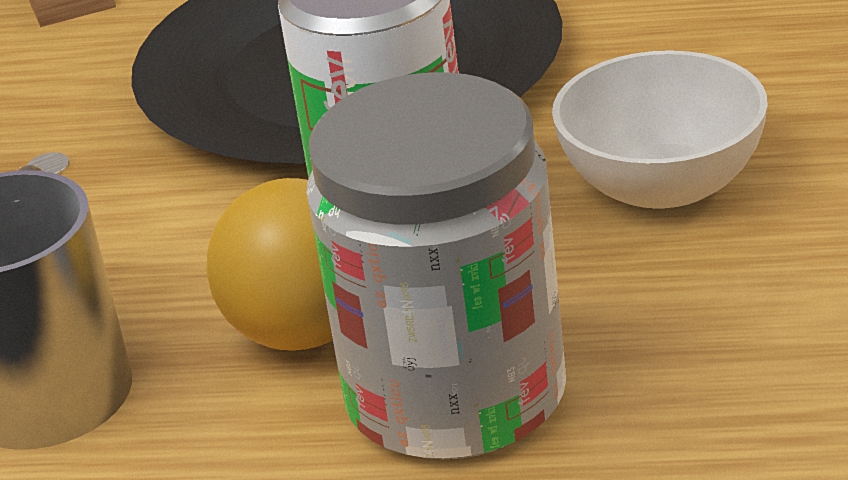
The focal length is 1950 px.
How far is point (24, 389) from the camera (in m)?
0.72
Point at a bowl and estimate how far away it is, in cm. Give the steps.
Position in the image: (660, 125)
Edges: (556, 129), (762, 129)
Size in the image = 762 − 556 = 206 px
True size ≈ 8.4 cm
Depth = focal length × true size / size in the image = 1950 × 8.4 / 206 = 79.5 cm
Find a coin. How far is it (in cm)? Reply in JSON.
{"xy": [51, 162], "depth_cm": 89.9}
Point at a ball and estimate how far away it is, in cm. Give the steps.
Position in the image: (270, 268)
Edges: (251, 189), (276, 348)
Size in the image = √((276 − 251)² + (348 − 189)²) = 161 px
True size ≈ 6.1 cm
Depth = focal length × true size / size in the image = 1950 × 6.1 / 161 = 73.9 cm
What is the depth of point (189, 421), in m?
0.74
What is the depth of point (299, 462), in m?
0.71
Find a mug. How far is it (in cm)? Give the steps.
Position in the image: (54, 315)
Edges: (65, 441), (66, 177)
Size in the image = √((66 − 65)² + (441 − 177)²) = 264 px
True size ≈ 9.9 cm
Depth = focal length × true size / size in the image = 1950 × 9.9 / 264 = 73.1 cm
